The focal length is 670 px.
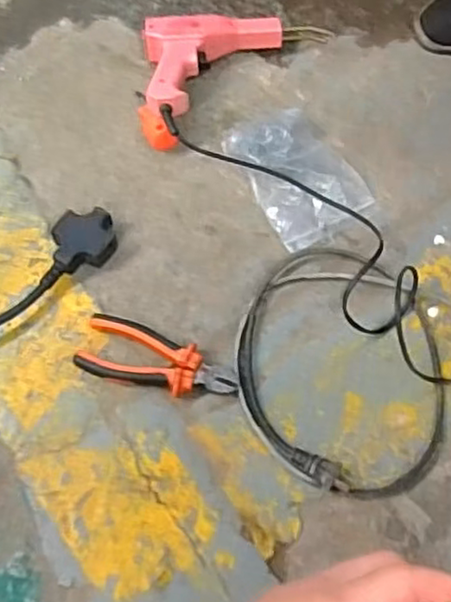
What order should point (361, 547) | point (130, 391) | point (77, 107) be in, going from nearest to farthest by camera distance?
point (361, 547) → point (130, 391) → point (77, 107)

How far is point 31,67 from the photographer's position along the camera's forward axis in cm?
82.0

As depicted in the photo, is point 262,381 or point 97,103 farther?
point 97,103

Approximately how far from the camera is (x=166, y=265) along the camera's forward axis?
714mm

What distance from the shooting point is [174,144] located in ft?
2.448

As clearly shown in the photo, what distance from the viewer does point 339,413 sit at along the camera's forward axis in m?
0.641

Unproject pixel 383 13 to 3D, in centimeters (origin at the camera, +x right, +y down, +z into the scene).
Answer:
(21.1, -38.3, 85.4)

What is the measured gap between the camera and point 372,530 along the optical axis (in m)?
0.601

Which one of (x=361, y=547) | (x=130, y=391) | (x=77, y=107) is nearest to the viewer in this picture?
(x=361, y=547)

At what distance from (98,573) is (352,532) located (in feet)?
0.709

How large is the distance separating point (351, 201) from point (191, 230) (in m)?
0.177

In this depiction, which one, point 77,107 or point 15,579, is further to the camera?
point 77,107

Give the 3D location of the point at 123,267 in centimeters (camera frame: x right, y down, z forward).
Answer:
(-10.7, -3.6, 71.2)

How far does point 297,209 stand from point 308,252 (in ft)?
0.166

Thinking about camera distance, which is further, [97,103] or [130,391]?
[97,103]

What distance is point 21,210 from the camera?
74.5 cm

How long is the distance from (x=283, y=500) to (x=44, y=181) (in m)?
0.428

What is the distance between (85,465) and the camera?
63.2cm

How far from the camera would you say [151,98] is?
2.410 ft

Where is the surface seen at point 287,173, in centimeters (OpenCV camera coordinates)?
(6.8, -14.0, 72.8)

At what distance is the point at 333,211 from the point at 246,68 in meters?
0.231

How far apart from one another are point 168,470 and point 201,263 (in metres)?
0.210

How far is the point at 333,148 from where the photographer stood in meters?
0.753
